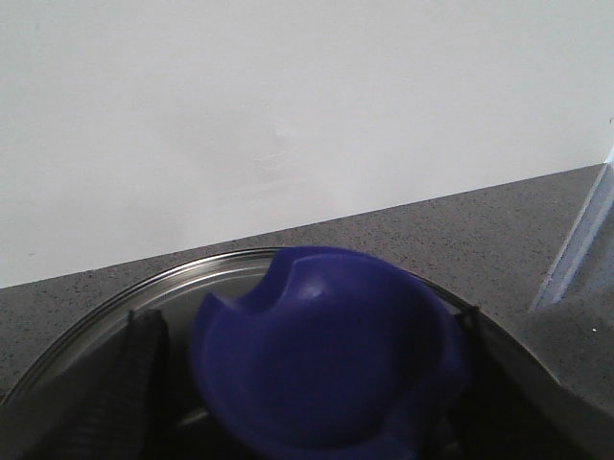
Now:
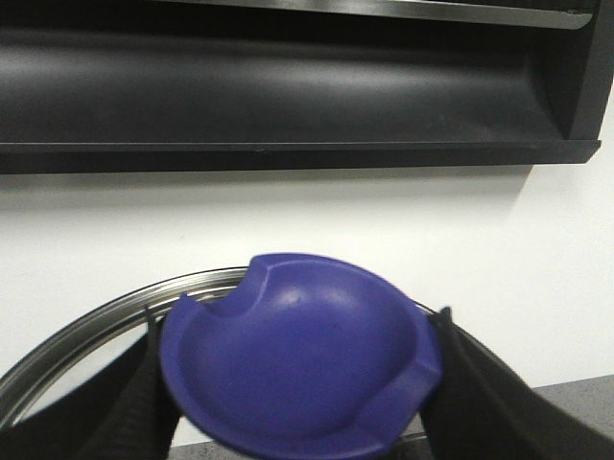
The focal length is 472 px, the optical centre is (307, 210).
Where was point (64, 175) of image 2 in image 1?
out of view
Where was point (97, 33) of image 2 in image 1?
out of view
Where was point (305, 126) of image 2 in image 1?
out of view
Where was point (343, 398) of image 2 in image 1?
moved
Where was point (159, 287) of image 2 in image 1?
moved
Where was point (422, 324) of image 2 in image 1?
on the gripper
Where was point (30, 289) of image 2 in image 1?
out of view
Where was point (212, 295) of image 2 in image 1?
moved
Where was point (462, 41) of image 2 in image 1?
out of view
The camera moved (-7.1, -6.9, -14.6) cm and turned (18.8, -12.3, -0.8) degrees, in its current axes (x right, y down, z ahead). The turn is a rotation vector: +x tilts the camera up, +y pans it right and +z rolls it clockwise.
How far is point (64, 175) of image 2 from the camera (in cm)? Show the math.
In image 1: out of view, so can't triangulate
Depth ≈ 39.2 cm
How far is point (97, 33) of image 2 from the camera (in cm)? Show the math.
In image 1: out of view, so can't triangulate
Depth ≈ 35.1 cm
